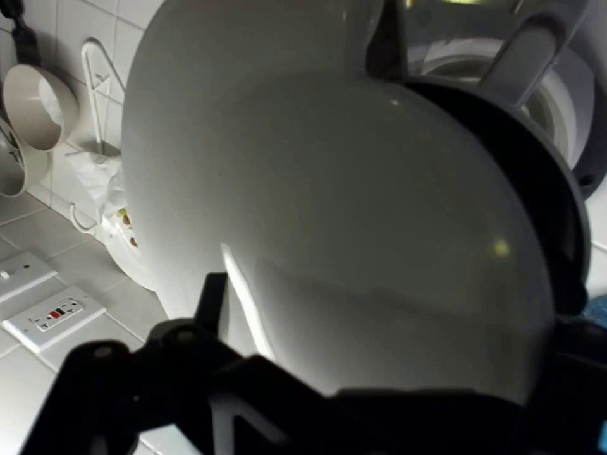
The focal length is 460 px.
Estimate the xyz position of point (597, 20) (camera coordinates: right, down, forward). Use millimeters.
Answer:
(240, -170, 402)

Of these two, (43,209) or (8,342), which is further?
(43,209)

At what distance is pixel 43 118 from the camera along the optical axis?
2.271 ft

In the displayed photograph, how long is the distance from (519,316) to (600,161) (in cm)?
36.6

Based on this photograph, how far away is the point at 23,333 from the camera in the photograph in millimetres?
582

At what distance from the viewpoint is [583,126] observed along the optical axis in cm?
39.6

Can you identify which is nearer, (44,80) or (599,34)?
(599,34)

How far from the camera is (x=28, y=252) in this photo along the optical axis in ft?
2.304

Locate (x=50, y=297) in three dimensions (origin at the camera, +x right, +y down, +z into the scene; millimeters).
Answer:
(-366, 102, 645)

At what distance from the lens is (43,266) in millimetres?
687

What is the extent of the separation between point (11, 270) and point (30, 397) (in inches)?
8.74

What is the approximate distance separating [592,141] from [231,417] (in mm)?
423

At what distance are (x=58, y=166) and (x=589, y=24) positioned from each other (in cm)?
74.3

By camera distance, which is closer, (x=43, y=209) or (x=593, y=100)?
(x=593, y=100)

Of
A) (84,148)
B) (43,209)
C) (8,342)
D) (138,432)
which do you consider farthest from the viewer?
(43,209)

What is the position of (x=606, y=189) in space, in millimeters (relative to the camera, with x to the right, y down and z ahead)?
(273, -34, 444)

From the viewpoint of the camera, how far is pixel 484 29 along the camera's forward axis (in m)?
0.416

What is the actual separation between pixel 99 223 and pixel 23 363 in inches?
9.46

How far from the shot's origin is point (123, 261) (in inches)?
29.04

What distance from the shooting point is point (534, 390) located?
9.3cm

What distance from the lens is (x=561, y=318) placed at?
0.429 ft

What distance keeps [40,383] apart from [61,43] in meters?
0.478

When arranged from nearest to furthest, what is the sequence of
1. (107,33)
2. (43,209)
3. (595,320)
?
(595,320), (107,33), (43,209)
